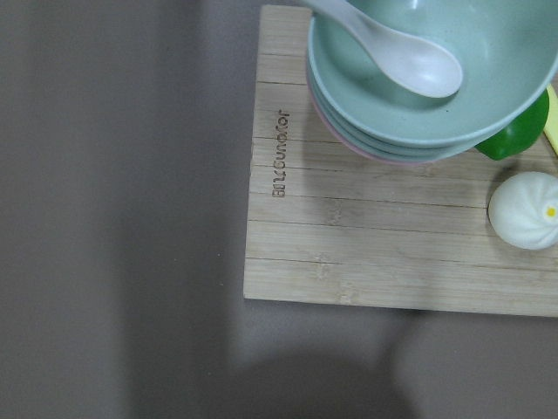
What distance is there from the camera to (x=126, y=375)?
1.128 ft

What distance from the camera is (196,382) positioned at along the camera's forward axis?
0.344 metres

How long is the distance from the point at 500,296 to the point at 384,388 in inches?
4.89

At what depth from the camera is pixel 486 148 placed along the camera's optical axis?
30.2 centimetres

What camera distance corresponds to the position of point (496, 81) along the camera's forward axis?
248 millimetres

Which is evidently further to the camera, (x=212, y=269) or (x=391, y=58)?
(x=212, y=269)

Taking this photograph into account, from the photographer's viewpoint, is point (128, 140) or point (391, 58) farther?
point (128, 140)

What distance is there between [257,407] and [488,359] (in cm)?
20.1

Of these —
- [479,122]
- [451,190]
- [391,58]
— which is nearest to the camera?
[479,122]

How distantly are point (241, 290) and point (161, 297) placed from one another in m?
0.068

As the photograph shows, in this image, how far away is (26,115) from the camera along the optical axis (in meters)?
0.341

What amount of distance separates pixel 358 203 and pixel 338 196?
0.057 ft

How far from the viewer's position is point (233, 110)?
13.38 inches

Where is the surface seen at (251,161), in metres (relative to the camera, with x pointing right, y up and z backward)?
(-0.023, 0.039, -0.331)

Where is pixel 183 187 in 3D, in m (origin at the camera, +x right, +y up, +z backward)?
(-0.082, 0.018, -0.341)

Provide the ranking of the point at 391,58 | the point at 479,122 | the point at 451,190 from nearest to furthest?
the point at 479,122
the point at 391,58
the point at 451,190

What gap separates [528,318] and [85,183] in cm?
39.3

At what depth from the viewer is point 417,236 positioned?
332mm

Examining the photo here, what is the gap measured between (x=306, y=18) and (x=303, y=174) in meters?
0.126

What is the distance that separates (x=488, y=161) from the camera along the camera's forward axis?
33.1cm

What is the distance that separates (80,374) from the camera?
0.344m

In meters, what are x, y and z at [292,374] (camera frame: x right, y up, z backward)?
(0.011, -0.142, -0.343)
